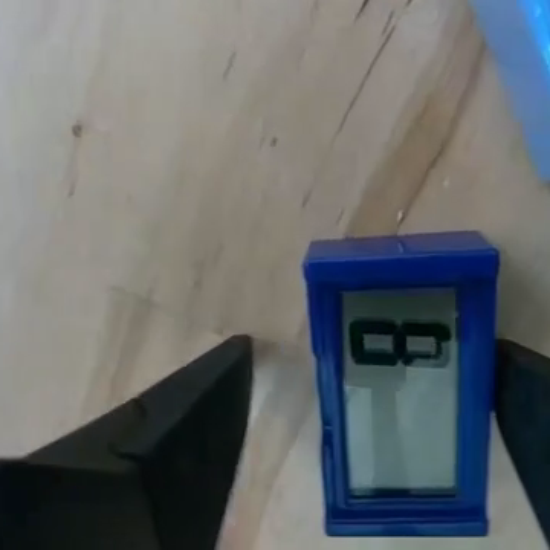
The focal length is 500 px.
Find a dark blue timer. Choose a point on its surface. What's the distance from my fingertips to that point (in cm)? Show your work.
Where the fingertips would meet: pixel (369, 366), depth ≈ 11.0 cm
Dark blue timer: pixel (401, 289), depth ≈ 8.9 cm
Forward = object depth - fingertip depth = 8.9 - 11.0 = -2.1 cm
Right of the fingertips ≈ 0.4 cm
Down from the fingertips ≈ -1.7 cm
Total distance = √(forward² + right² + down²) = √((-2.1)² + 0.4² + (-1.7)²) = 2.7 cm
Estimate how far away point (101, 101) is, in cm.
9.4
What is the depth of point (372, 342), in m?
0.094
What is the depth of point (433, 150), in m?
0.092
